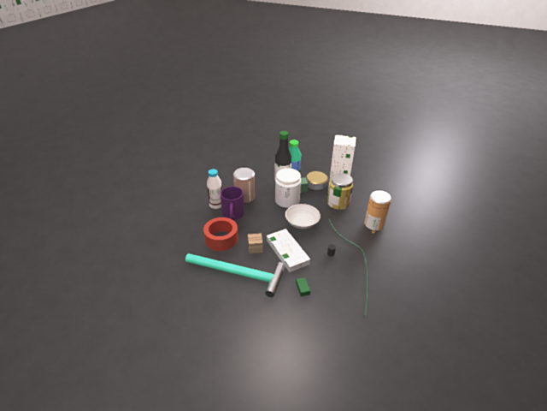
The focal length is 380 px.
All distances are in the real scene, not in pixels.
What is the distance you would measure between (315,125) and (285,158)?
59.4 cm

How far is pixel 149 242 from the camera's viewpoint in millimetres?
1202

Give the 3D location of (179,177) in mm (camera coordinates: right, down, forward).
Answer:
(-374, -110, 1490)

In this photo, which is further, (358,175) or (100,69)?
(100,69)

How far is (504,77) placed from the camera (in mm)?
2408

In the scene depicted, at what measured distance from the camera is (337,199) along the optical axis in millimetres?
1309

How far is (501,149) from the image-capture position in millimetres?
1690

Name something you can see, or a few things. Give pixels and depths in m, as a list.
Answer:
- box (288, 250): 1.149 m
- mug (232, 205): 1.254 m
- hammer (243, 271): 1.082 m
- cube (255, 243): 1.145 m

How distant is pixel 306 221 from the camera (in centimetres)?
128.5

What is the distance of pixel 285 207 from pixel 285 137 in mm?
247

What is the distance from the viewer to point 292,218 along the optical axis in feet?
4.236

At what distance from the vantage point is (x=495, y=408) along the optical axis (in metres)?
0.815

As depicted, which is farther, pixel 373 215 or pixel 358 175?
pixel 358 175

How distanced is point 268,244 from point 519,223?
0.868 m

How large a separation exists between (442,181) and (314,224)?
1.984 feet

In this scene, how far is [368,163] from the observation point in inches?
62.33

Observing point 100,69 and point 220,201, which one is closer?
point 220,201

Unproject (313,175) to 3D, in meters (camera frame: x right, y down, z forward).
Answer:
(0.153, -0.113, 1.446)
